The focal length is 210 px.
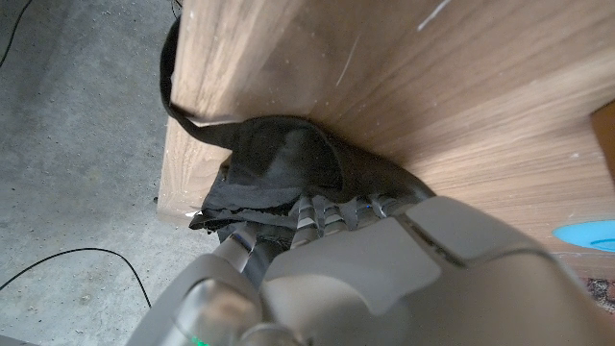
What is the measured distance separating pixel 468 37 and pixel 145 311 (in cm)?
103.0

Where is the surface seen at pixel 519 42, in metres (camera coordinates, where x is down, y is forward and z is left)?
(-0.038, 0.065, -0.066)

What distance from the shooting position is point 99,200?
74.7 centimetres

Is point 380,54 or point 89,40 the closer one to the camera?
point 380,54

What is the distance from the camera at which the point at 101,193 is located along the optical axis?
75.2cm

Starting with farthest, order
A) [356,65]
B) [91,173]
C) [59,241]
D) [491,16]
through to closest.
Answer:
1. [91,173]
2. [59,241]
3. [356,65]
4. [491,16]

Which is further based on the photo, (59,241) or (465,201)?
(59,241)

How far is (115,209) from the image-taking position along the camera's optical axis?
0.765 m

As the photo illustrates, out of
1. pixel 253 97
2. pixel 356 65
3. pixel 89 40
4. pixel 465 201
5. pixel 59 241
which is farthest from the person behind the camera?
pixel 89 40

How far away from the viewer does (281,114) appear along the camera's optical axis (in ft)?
0.381

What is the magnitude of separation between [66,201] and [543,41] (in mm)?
1067

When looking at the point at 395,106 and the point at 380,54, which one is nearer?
the point at 380,54

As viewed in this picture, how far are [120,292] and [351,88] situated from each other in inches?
38.77

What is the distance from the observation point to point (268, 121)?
11.8 cm

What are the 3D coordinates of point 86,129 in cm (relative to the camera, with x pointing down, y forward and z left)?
(-16.2, 76.4, 77.5)

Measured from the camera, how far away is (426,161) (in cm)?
13.3

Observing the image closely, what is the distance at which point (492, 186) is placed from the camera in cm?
15.1

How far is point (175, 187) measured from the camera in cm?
30.9

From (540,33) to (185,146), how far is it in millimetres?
200

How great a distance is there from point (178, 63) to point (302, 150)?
0.236ft

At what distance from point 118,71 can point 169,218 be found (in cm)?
61.8

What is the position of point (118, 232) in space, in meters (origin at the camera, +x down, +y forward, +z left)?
(0.174, 0.757, 0.652)

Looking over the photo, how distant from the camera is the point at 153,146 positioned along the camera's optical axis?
0.865 meters
